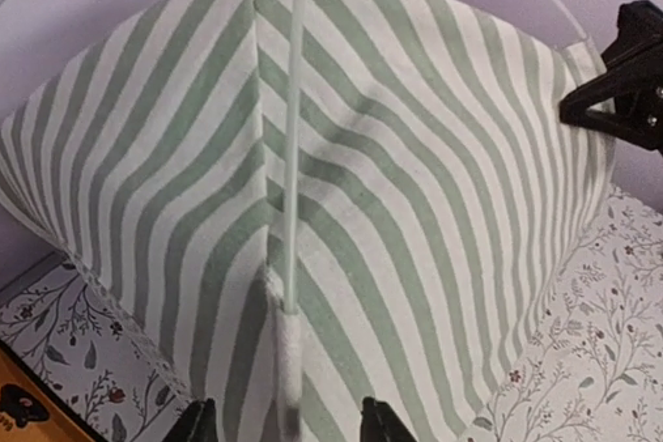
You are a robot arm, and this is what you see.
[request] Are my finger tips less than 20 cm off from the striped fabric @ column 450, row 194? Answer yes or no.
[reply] Yes
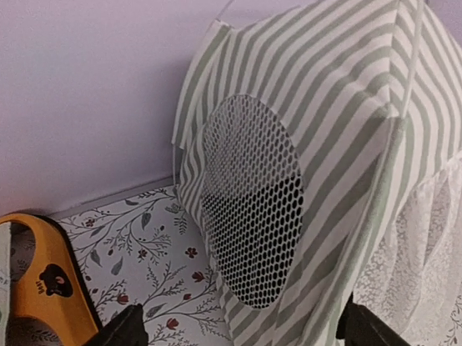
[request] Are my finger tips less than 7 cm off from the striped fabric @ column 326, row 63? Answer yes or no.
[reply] No
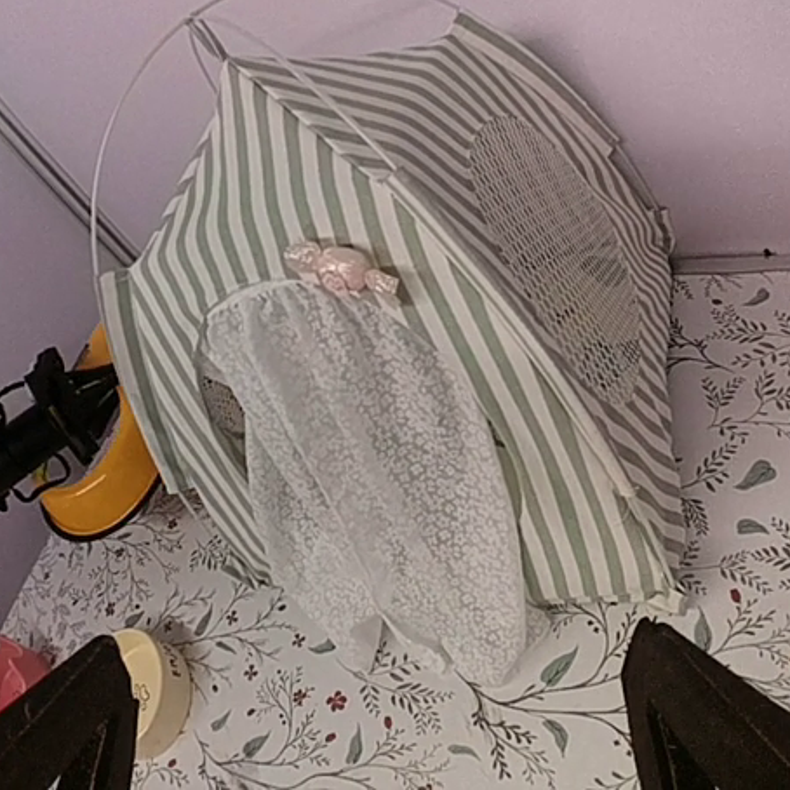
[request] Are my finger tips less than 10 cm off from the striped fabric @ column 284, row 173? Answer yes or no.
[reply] No
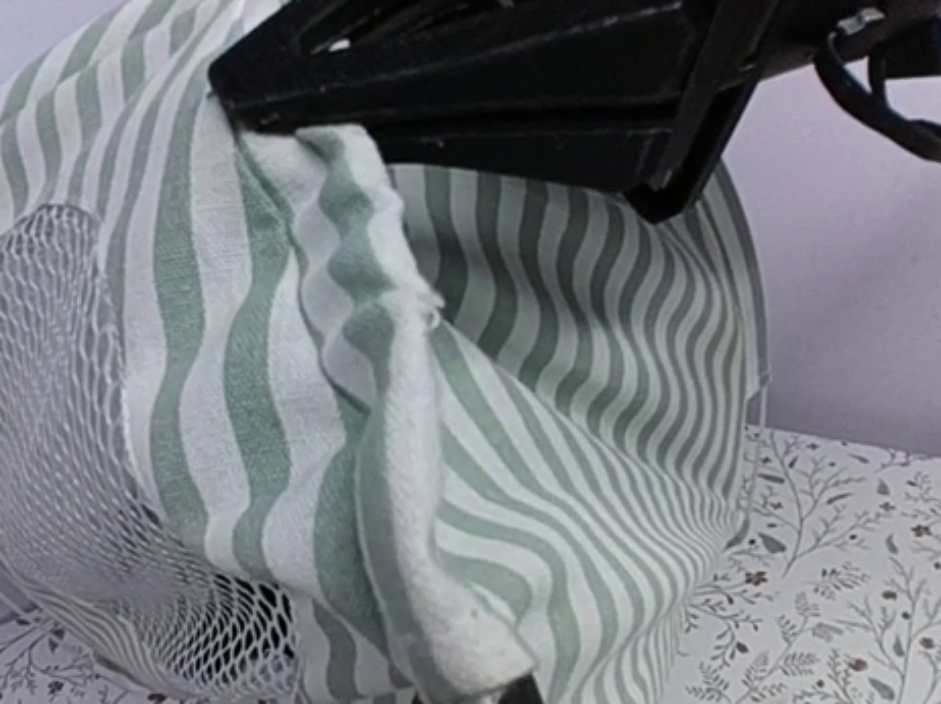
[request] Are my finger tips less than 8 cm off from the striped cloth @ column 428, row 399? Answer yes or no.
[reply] Yes
